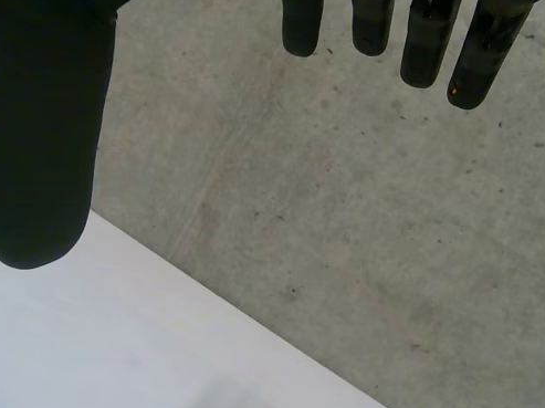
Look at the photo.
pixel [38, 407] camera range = 0.378 m
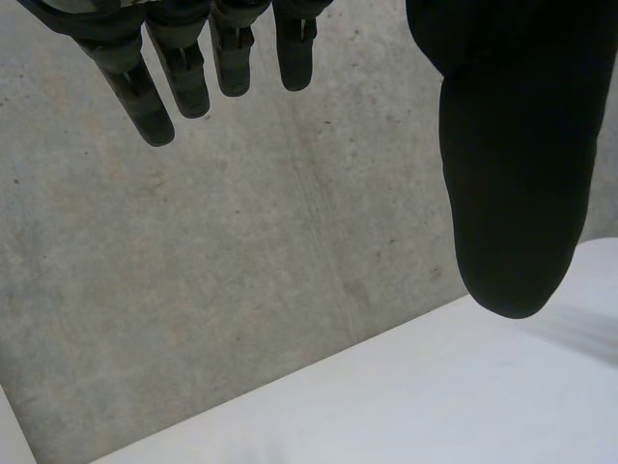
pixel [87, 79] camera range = 0.602 m
